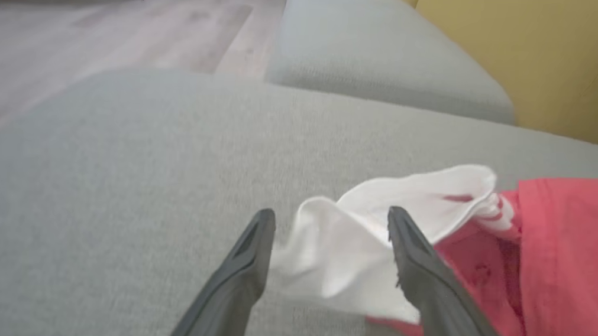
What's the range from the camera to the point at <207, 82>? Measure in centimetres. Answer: 38.1 centimetres.
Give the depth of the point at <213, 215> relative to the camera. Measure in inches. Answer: 8.3 inches.
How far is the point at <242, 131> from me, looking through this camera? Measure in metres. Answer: 0.297 metres.
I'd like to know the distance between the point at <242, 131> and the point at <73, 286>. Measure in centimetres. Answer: 18.2 centimetres.
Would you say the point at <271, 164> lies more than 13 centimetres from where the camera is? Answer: Yes.
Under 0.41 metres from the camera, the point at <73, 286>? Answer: Yes.
